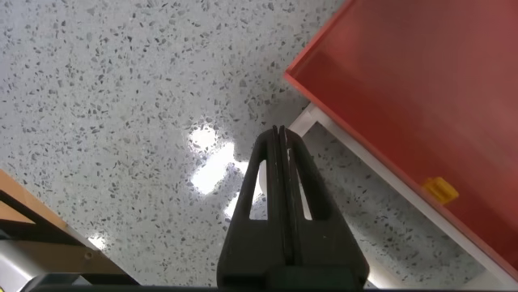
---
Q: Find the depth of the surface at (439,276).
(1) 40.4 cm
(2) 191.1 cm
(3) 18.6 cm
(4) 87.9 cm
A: (3)
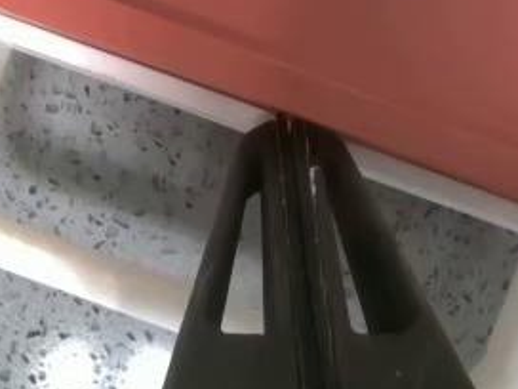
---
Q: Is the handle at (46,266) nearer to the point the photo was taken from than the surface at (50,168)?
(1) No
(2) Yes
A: (2)
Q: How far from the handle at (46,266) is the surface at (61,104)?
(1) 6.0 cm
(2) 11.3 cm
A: (1)
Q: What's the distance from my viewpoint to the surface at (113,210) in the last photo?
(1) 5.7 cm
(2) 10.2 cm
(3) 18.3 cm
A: (3)
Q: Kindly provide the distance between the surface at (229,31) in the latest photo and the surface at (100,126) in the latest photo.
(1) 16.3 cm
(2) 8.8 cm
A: (2)
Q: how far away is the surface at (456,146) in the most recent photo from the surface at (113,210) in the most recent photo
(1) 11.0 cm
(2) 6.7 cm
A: (1)
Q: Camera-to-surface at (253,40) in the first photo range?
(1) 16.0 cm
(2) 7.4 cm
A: (1)
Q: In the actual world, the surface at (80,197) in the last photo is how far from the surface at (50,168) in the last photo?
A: 1.2 cm.
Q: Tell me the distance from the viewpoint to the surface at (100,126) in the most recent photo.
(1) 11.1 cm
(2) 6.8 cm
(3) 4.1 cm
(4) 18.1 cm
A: (4)
